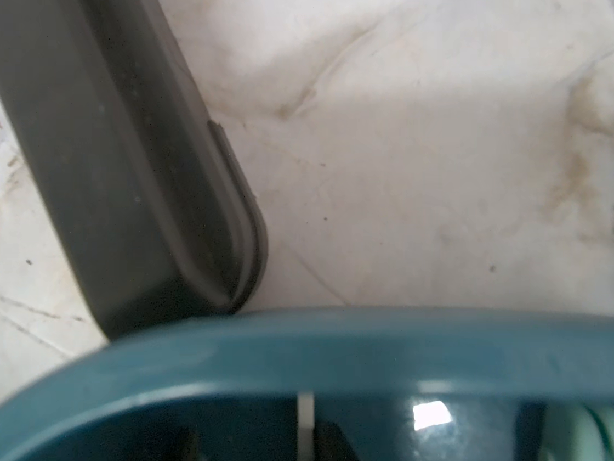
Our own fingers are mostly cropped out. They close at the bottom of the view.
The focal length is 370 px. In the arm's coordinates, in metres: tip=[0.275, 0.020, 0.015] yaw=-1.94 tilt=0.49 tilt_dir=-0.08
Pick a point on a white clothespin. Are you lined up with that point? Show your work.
White clothespin: at (306, 455)
Where the gripper would land: (262, 443)
Offset right in the picture ≈ 0.012 m
Offset up in the picture ≈ 0.002 m
Picture right, in the arm's axes = (cos(yaw), sin(yaw)) = (cos(-1.94), sin(-1.94)) = (-0.361, -0.933)
Picture up, in the arm's axes = (-sin(yaw), cos(yaw)) = (0.933, -0.361)
Move = offset right × picture right + offset up × picture up = 0.012 × (-0.361, -0.933) + 0.002 × (0.933, -0.361) = (-0.002, -0.012) m
Goal = tip + move = (0.275, 0.020) + (-0.002, -0.012) = (0.273, 0.008) m
Length of the move = √((-0.002)² + (-0.012)²) = 0.012 m
Lined up (within 0.02 m)? 0.012 < 0.02, so yes
